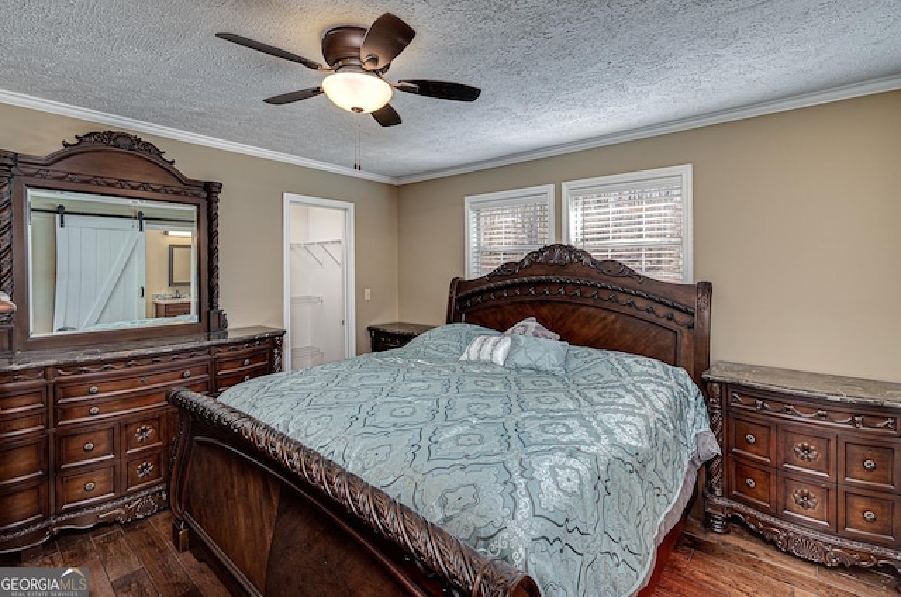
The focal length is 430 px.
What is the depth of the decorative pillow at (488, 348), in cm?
307.4
